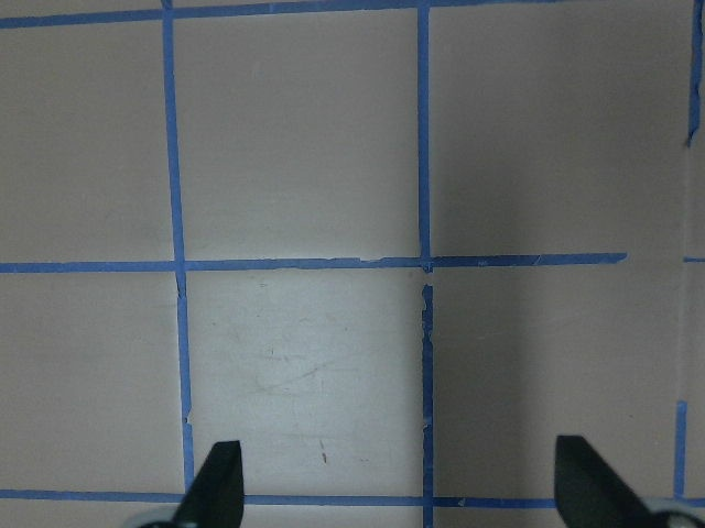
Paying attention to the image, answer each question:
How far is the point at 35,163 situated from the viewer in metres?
0.503

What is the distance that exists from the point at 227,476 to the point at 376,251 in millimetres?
372

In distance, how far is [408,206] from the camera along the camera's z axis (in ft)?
1.595

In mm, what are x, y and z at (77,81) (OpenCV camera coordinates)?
(-269, -179, 494)

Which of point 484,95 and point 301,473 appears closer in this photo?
point 484,95

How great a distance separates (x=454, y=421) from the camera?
50.2 cm

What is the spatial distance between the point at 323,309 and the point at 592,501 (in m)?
0.388

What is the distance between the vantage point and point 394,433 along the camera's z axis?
506 millimetres

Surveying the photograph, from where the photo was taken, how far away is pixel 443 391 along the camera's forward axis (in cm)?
50.0

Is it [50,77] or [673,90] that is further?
[50,77]

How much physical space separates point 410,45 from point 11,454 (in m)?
0.578

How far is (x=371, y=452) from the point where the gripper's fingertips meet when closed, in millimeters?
372

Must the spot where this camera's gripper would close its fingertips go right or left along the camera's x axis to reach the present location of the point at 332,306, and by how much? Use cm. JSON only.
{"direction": "left", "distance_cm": 3.5}

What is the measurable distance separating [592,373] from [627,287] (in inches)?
3.48

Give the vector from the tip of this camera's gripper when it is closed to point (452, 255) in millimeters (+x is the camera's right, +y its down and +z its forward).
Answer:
(80, -67, 328)

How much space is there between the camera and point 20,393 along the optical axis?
0.525 metres

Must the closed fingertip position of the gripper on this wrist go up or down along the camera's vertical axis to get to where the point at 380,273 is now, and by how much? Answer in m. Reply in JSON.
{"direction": "up", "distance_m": 0.050}

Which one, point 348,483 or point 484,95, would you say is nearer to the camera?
point 484,95

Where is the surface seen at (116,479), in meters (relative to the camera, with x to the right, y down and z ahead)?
(-0.247, 0.221, 0.527)

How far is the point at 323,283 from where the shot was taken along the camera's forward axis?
19.58 inches

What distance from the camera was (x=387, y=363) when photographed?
50.1cm

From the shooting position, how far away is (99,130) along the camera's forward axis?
49.7 centimetres

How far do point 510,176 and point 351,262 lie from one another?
17.0 cm

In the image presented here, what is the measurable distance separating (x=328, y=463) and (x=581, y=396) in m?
0.256

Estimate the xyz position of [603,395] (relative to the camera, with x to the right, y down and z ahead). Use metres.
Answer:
(0.238, 0.125, 0.492)
